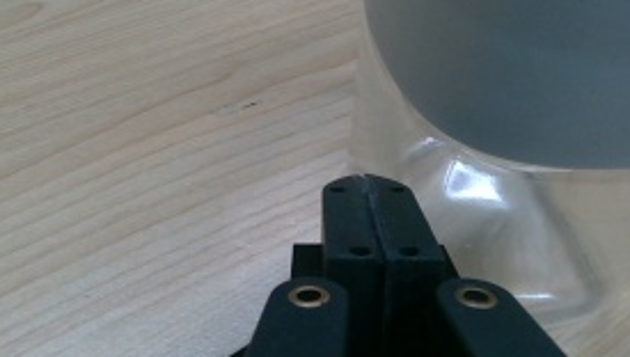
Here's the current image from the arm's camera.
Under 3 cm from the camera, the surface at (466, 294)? no
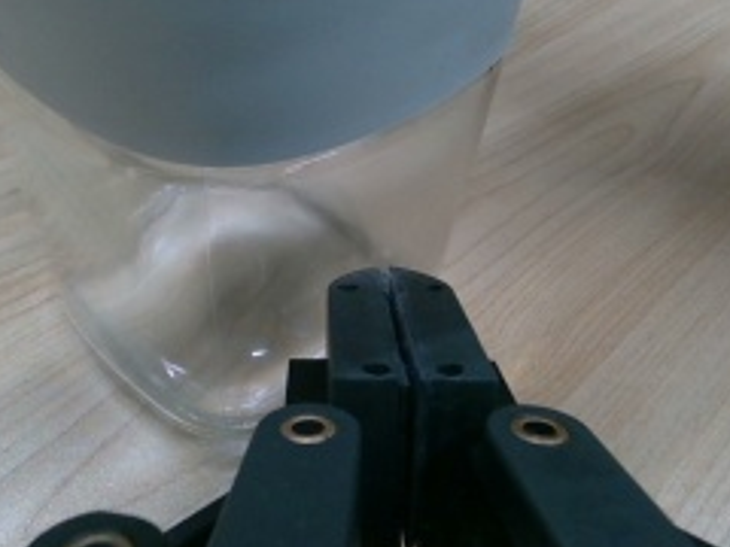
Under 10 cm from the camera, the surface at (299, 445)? yes
